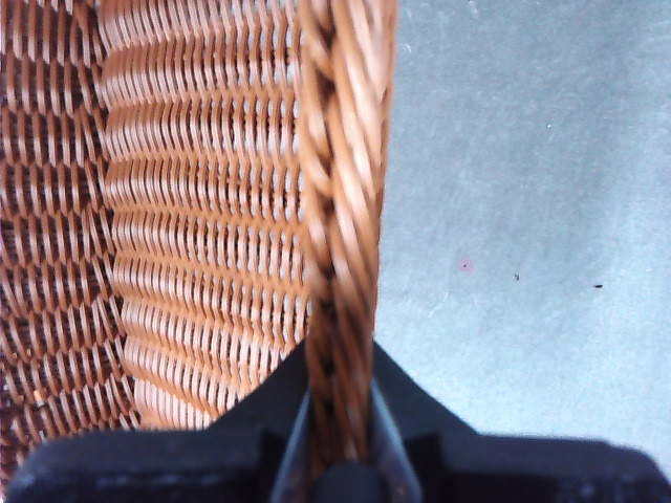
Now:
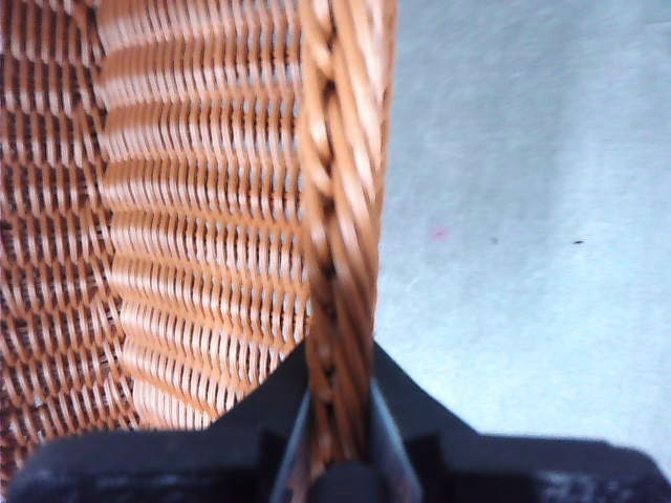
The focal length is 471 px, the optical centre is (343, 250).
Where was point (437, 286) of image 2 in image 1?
[459, 315]
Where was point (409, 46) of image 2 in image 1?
[452, 91]
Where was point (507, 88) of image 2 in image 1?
[541, 137]
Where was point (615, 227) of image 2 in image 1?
[635, 276]
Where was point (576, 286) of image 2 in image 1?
[593, 328]
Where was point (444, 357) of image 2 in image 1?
[459, 384]
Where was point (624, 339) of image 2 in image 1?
[636, 384]
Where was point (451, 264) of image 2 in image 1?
[473, 295]
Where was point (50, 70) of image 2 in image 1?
moved
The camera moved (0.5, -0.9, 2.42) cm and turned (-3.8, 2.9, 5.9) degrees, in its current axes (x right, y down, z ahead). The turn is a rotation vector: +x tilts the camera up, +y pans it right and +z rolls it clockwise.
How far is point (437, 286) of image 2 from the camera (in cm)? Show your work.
Same point in image 1: (459, 315)
Lens distortion: small
Without the rotation = (459, 315) rotated by (3.8, -2.9, -5.9) degrees = (438, 272)
Shift in y = 272 - 286 = -14 px
Pixels from centre = 272 - 250 = 22 px
Depth = (focal length * move down - pixels from centre * move ahead) / shift = (471 * (-0.9) - 22 * 2.42) / (-14) = (-423.9 - 53.24) / (-14) = -477.14 / (-14) = 34.1 cm
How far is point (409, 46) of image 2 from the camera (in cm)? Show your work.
Same point in image 1: (452, 91)
Lens distortion: small
Without the rotation = (452, 91) rotated by (3.8, -2.9, -5.9) degrees = (411, 48)
Shift in x = 411 - 409 = 2 px, too small to triangulate
Estimated depth ≈ 33.5 cm
